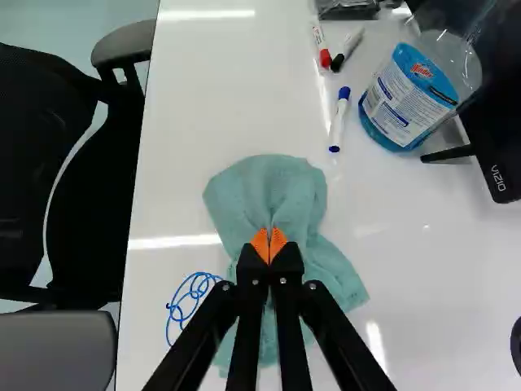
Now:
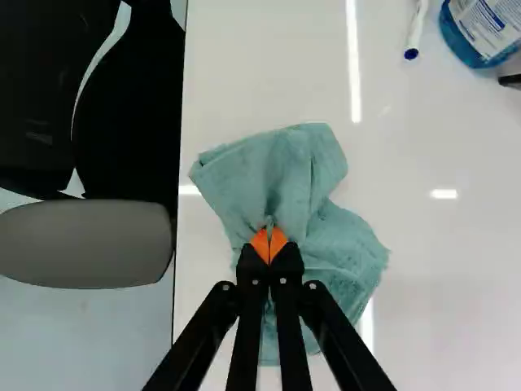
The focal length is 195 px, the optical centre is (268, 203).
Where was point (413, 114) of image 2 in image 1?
[343, 202]
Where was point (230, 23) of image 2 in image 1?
[178, 135]
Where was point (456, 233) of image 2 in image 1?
[401, 318]
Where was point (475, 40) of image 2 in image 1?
[388, 133]
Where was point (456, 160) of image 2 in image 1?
[389, 242]
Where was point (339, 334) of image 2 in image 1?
on the gripper
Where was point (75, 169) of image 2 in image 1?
[45, 258]
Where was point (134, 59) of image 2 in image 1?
[110, 147]
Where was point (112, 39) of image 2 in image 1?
[90, 132]
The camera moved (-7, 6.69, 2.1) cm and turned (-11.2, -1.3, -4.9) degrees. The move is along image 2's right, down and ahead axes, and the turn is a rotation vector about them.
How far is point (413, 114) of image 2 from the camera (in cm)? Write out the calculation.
Match in image 1: (343, 202)
Lens distortion: small
With the camera's turn undone = (343, 202) rotated by (11.2, 1.3, 4.9) degrees = (351, 170)
Disparity in x = 351 - 413 = -62 px
Pixels from centre = 351 - 268 = 83 px
Depth = (focal length * move right - pixels from centre * move ahead) / disparity = (195 * (-7) - 83 * 2.1) / (-62) = (-1365 - 174.3) / (-62) = -1539.3 / (-62) = 24.8 cm
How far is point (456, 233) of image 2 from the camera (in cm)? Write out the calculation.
Match in image 1: (401, 318)
Lens distortion: small
With the camera's turn undone = (401, 318) rotated by (11.2, 1.3, 4.9) degrees = (387, 282)
Disparity in x = 387 - 456 = -69 px
Pixels from centre = 387 - 268 = 119 px
Depth = (focal length * move right - pixels from centre * move ahead) / disparity = (195 * (-7) - 119 * 2.1) / (-69) = (-1365 - 249.9) / (-69) = -1614.9 / (-69) = 23.4 cm
